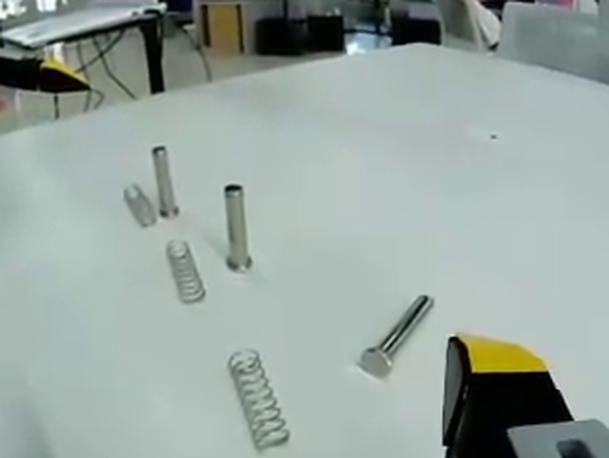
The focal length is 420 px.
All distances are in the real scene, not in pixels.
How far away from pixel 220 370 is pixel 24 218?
0.250 meters

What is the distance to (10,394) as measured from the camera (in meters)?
0.164

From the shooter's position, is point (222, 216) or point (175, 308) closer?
point (175, 308)

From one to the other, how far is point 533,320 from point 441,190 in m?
0.168

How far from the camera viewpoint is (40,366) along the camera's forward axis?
7.24 inches

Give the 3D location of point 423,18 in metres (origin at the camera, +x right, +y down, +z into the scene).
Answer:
(1.460, -2.251, 4.120)

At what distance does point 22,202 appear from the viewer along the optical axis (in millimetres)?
336

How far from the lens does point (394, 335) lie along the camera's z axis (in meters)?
0.214

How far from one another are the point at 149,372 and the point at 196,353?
0.089 feet

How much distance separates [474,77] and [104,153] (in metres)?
0.720

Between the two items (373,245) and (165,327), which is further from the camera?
(373,245)

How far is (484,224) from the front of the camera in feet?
1.039

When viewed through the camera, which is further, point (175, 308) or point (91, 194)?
point (91, 194)

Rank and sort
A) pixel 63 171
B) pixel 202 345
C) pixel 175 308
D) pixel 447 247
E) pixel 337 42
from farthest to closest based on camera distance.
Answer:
pixel 337 42 → pixel 63 171 → pixel 447 247 → pixel 175 308 → pixel 202 345

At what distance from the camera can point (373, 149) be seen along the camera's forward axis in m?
0.445

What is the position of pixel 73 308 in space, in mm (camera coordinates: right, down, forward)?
(-140, 54, 228)

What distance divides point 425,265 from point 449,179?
5.54 inches

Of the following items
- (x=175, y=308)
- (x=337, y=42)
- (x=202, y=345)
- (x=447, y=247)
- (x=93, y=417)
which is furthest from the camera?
(x=337, y=42)

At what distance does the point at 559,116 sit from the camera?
56.6 centimetres

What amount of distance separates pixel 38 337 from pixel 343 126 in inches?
16.50

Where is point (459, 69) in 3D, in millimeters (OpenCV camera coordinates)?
(361, -333, 836)

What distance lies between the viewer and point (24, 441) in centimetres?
14.4

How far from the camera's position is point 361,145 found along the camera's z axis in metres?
0.458
